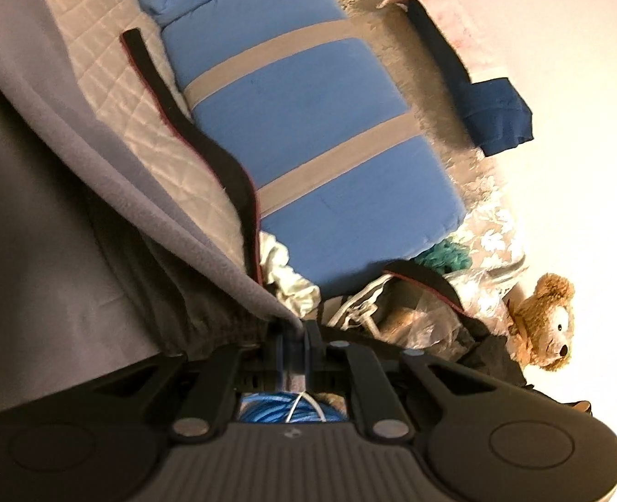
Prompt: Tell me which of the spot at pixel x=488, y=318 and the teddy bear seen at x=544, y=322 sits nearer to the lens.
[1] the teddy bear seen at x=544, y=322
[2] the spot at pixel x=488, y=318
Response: 2

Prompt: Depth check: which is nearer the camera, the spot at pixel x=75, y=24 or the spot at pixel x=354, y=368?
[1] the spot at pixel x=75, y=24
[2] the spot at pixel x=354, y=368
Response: 2

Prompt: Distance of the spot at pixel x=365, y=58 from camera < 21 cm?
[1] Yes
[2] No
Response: 2

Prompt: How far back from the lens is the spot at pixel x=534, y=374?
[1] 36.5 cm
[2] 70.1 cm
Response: 2

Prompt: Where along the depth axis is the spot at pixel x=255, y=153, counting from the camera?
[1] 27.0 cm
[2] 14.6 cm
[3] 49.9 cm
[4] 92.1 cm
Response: 3

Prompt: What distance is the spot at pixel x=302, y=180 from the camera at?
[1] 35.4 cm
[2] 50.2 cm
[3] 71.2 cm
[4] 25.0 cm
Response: 2

